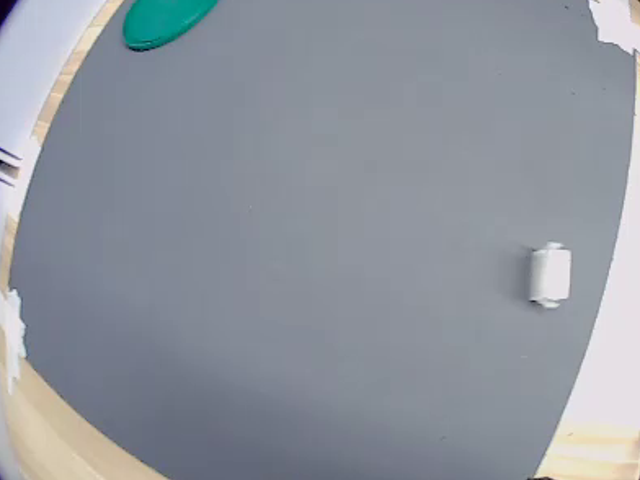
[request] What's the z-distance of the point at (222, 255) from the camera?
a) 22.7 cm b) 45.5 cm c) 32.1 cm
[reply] a
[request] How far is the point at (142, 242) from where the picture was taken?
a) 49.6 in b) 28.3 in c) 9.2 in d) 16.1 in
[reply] c
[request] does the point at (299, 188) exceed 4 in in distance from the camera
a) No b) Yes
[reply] b
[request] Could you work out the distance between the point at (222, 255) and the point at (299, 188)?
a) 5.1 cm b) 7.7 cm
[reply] a
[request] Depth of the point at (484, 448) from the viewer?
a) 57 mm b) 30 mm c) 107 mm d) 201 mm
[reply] d
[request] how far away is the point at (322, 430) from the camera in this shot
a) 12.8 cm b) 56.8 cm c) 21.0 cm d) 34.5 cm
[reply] c
